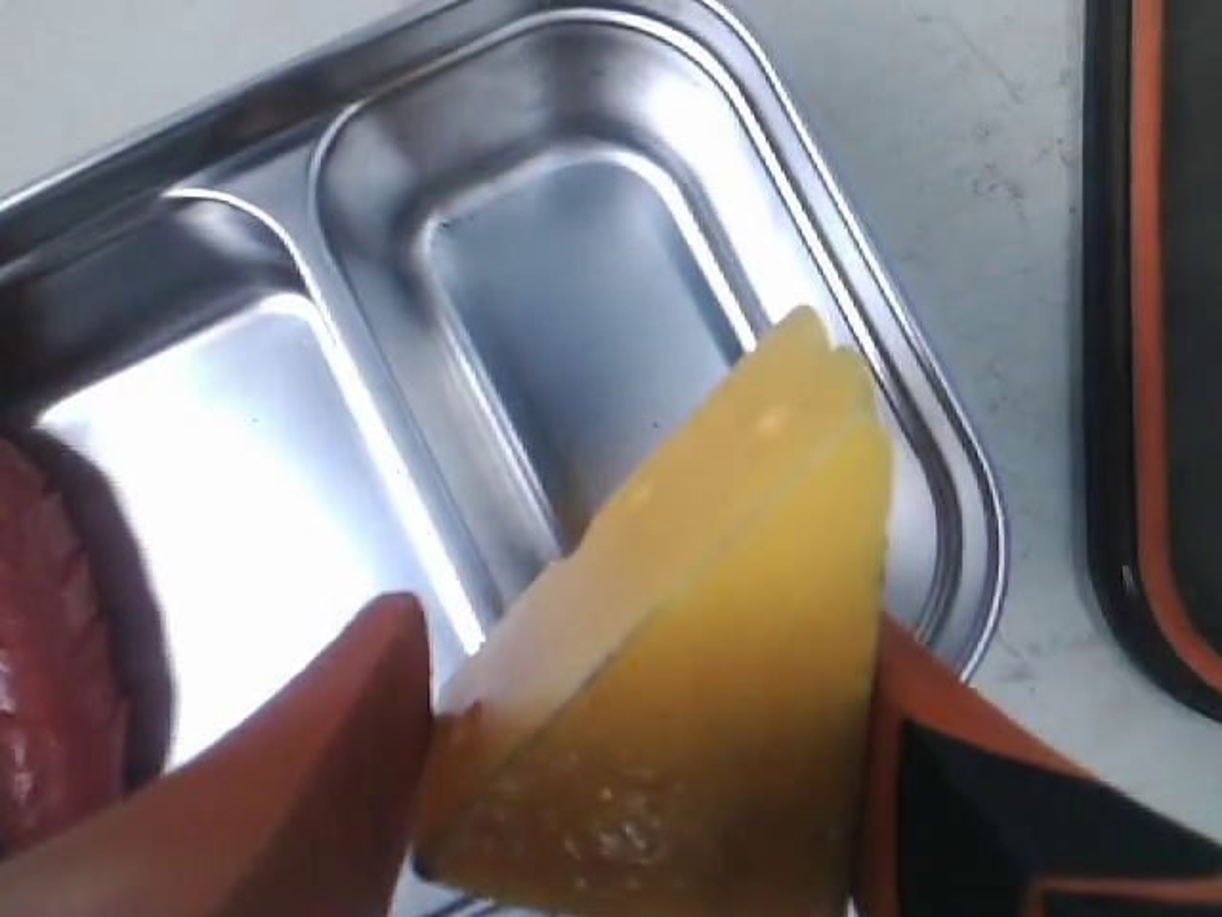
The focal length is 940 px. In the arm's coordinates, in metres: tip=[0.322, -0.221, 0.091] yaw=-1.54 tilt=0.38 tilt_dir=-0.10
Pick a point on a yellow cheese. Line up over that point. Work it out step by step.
Yellow cheese: pixel (695, 669)
Where the gripper would land: (621, 666)
Gap right in the image ≈ 0.006 m
Gap up in the image ≈ 0.007 m
Image right, in the arm's axes = (cos(yaw), sin(yaw)) = (cos(-1.54), sin(-1.54)) = (0.031, -1.000)
Image up, in the arm's axes = (-sin(yaw), cos(yaw)) = (1.000, 0.031)
Move = gap right × image right + gap up × image up = 0.006 × (0.031, -1.000) + 0.007 × (1.000, 0.031) = (0.007, -0.006) m
Goal = tip + move = (0.322, -0.221) + (0.007, -0.006) = (0.329, -0.227) m
Length of the move = √(0.007² + (-0.006)²) = 0.009 m
Lined up before the move (within 0.02 m)? 0.009 < 0.02, so yes
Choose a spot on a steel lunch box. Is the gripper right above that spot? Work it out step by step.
Steel lunch box: pixel (948, 503)
Where the gripper would land: (621, 666)
Gap right in the image ≈ 0.060 m
Gap up in the image ≈ 0.018 m
Image right, in the arm's axes = (cos(yaw), sin(yaw)) = (cos(-1.54), sin(-1.54)) = (0.031, -1.000)
Image up, in the arm's axes = (-sin(yaw), cos(yaw)) = (1.000, 0.031)
Move = gap right × image right + gap up × image up = 0.060 × (0.031, -1.000) + 0.018 × (1.000, 0.031) = (0.020, -0.059) m
Goal = tip + move = (0.322, -0.221) + (0.020, -0.059) = (0.342, -0.280) m
Length of the move = √(0.020² + (-0.059)²) = 0.062 m
Lined up (within 0.02 m)? 0.062 ≥ 0.02, so no
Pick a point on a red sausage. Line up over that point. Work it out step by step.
Red sausage: pixel (44, 650)
Where the gripper would land: (621, 666)
Gap right in the image ≈ -0.113 m
Gap up in the image ≈ -0.015 m
Image right, in the arm's axes = (cos(yaw), sin(yaw)) = (cos(-1.54), sin(-1.54)) = (0.031, -1.000)
Image up, in the arm's axes = (-sin(yaw), cos(yaw)) = (1.000, 0.031)
Move = gap right × image right + gap up × image up = -0.113 × (0.031, -1.000) + (-0.015) × (1.000, 0.031) = (-0.019, 0.113) m
Goal = tip + move = (0.322, -0.221) + (-0.019, 0.113) = (0.303, -0.108) m
Length of the move = √((-0.019)² + 0.113²) = 0.115 m
Lined up before the move (within 0.02 m)? 0.115 ≥ 0.02, so no
